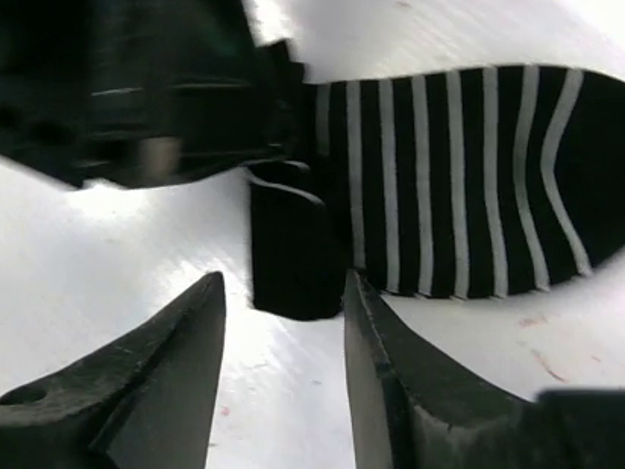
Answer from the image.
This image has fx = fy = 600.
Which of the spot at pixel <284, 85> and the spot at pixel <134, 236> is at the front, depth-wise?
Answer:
the spot at pixel <284, 85>
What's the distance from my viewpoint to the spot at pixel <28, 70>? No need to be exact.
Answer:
approximately 0.12 m
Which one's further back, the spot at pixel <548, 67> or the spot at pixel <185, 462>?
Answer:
the spot at pixel <548, 67>
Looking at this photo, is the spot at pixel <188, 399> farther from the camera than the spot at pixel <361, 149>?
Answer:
no
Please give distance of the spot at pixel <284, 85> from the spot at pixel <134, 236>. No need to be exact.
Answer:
approximately 0.09 m
